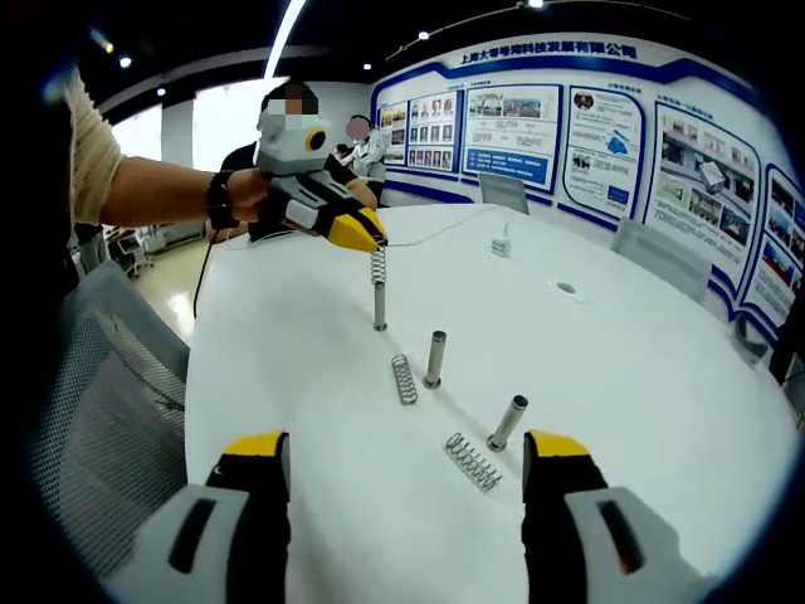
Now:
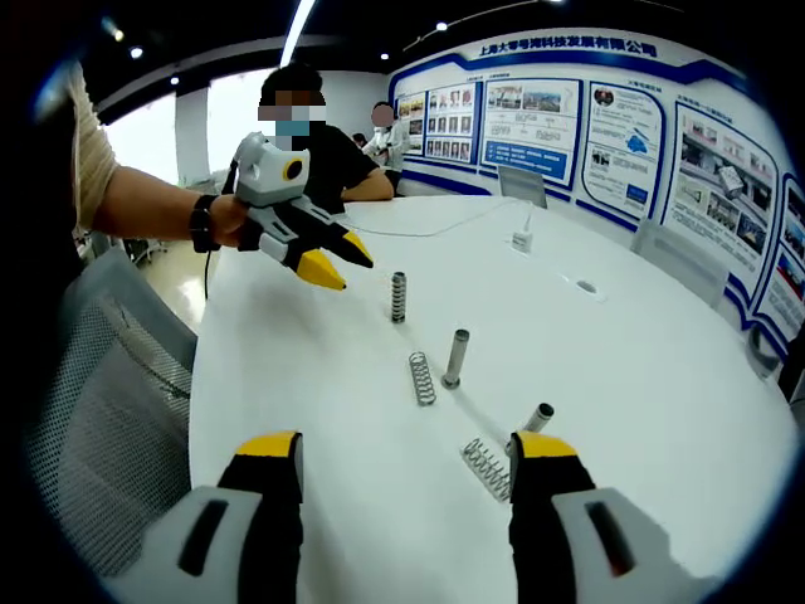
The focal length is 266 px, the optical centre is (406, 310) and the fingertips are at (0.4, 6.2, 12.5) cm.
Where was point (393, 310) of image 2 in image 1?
[375, 316]
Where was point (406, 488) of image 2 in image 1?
[393, 483]
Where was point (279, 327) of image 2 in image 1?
[269, 330]
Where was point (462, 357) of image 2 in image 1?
[441, 358]
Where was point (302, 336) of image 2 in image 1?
[290, 339]
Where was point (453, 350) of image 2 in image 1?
[432, 351]
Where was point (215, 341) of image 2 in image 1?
[208, 349]
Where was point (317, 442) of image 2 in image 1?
[304, 441]
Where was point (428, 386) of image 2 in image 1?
[410, 386]
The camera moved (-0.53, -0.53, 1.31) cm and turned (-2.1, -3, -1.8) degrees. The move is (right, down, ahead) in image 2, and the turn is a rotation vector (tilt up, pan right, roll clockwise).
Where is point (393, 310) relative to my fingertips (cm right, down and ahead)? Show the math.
In image 1: (375, 316)
Lens distortion: small
Corrected for the turn = (375, 316) rotated by (2.1, 3, 1.8) degrees = (389, 305)
Parallax in y = 305 − 310 = -5 px, too small to triangulate
Depth ≈ 29.2 cm
Right of the camera = (x − centre x) × depth ÷ focal length = (393 − 406) × 29.2 ÷ 266 = -1.4 cm
Down from the camera = (y − centre y) × depth ÷ focal length = (310 − 310) × 29.2 ÷ 266 = 0.0 cm
From the fingertips = (right, down, depth) − fingertips = (-1.4, 0.0, 29.2) − (0.4, 6.2, 12.5) = (-1.8, -6.2, 16.7) cm
Between the fingers? no
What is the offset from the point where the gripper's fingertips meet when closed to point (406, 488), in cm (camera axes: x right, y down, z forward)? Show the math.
In image 1: (393, 483)
Lens distortion: too large to triangulate
Depth ≈ 14.8 cm
Right of the camera ≈ 0.0 cm
Down from the camera ≈ 11.8 cm
From the fingertips = (right, down, depth) − fingertips = (0.0, 11.8, 14.8) − (0.4, 6.2, 12.5) = (-0.4, 5.6, 2.3) cm
Between the fingers? no
